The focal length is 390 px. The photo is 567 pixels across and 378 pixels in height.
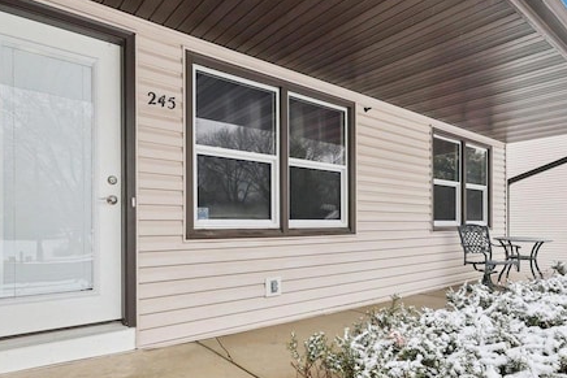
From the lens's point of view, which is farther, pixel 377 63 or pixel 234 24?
pixel 377 63

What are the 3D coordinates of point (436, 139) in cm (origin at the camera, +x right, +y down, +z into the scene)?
(213, -68, 540)

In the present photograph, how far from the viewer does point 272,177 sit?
3.60m

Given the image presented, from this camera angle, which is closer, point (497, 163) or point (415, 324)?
point (415, 324)

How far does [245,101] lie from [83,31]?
1288 mm

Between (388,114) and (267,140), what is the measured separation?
5.99ft

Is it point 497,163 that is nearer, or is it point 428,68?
point 428,68

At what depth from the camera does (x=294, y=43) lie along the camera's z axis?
318cm

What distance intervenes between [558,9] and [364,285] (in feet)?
9.70

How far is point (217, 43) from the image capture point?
10.5 ft

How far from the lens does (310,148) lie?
397 cm

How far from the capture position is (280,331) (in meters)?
3.18

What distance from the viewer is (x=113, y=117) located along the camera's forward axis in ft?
8.99

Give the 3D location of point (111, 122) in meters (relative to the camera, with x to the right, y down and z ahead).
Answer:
(-1.16, -0.44, 2.72)

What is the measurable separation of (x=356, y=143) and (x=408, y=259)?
168 cm

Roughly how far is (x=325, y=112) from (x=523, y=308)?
107 inches

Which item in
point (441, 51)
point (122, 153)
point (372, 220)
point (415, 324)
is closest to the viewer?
point (415, 324)

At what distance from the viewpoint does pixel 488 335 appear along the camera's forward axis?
165cm

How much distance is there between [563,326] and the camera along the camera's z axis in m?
1.62

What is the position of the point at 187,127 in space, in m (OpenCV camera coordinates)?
(-0.72, -0.46, 3.01)

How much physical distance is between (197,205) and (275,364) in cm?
135

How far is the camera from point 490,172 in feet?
20.6

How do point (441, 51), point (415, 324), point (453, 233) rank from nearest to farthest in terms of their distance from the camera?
point (415, 324) → point (441, 51) → point (453, 233)
